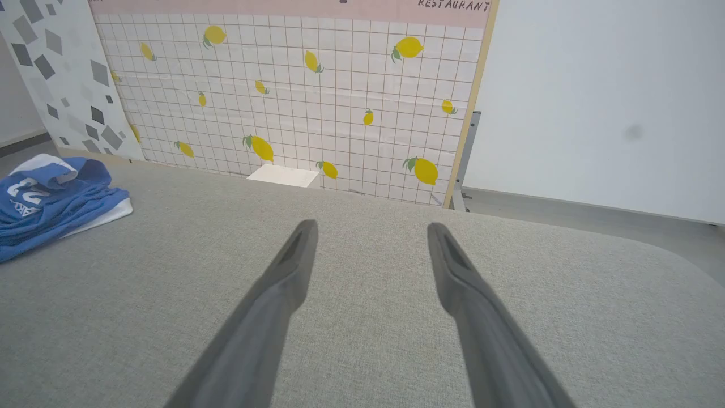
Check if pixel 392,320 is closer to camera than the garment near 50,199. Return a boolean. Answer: True
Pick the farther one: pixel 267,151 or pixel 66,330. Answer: Pixel 267,151.
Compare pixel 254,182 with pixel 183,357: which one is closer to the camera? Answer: Pixel 183,357.
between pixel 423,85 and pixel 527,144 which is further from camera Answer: Pixel 527,144.
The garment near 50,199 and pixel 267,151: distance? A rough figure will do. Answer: 70 cm.
